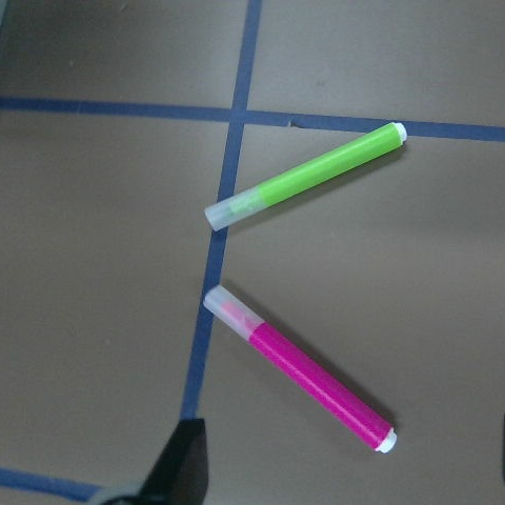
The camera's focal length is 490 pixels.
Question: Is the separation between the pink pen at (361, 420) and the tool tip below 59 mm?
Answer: no

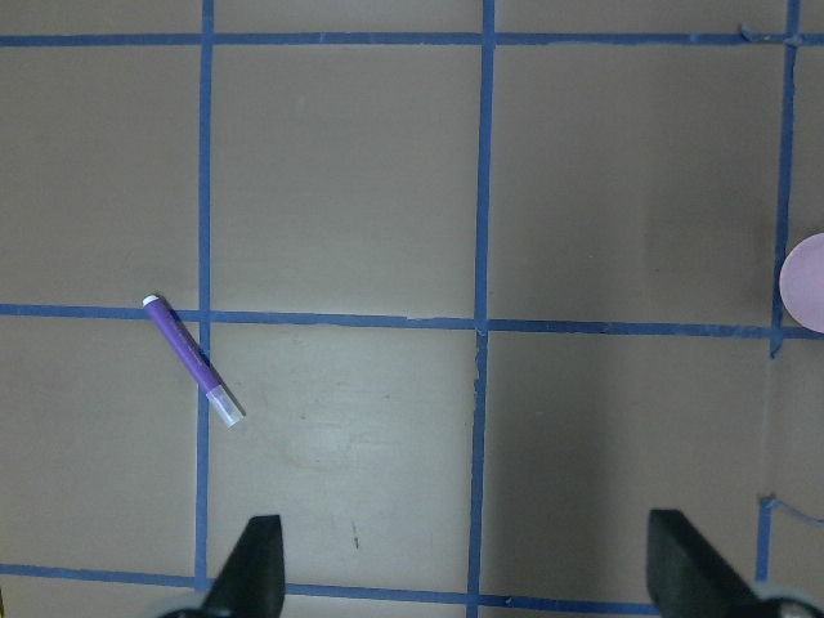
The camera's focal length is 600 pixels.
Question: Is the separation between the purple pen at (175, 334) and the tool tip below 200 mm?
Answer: no

